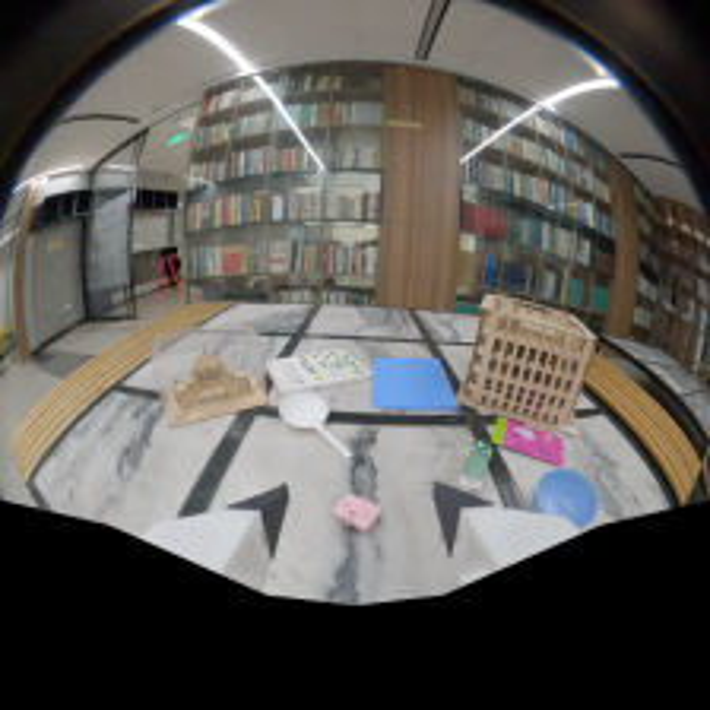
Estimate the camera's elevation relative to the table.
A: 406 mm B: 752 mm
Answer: A
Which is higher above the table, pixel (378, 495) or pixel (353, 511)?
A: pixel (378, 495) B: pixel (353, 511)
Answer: B
